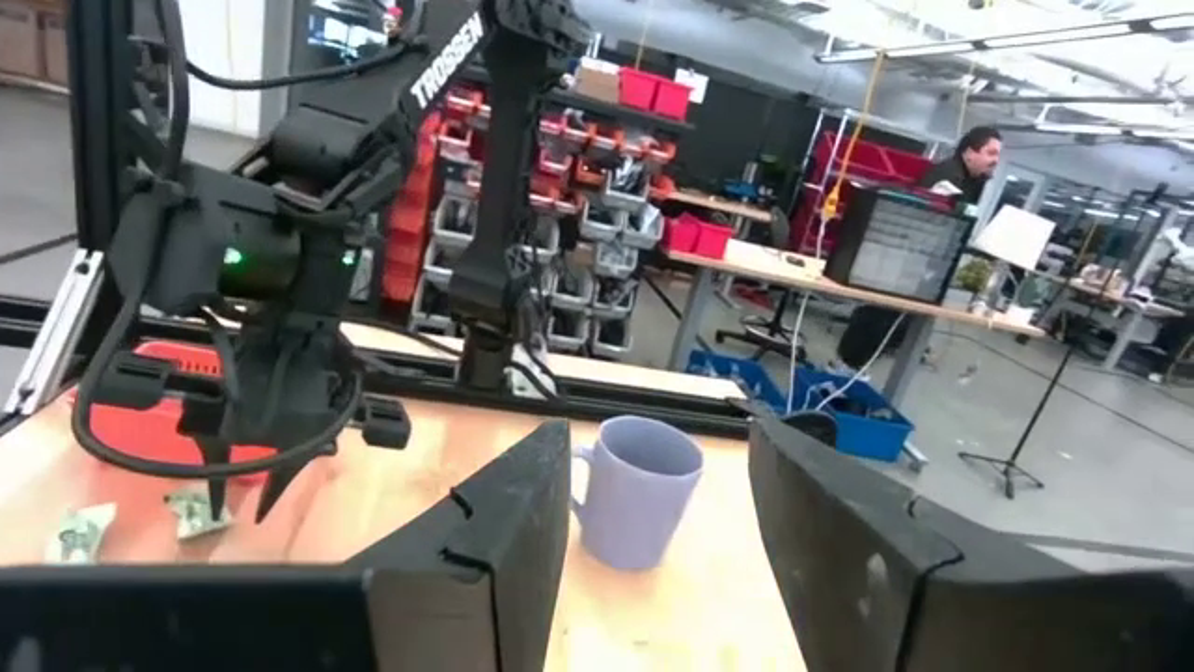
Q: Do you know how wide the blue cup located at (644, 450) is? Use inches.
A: Probably around 3.0 inches.
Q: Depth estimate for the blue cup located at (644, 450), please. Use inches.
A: Approximately 19.7 inches.
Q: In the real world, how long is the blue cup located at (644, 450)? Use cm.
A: My estimate is 11.7 centimeters.
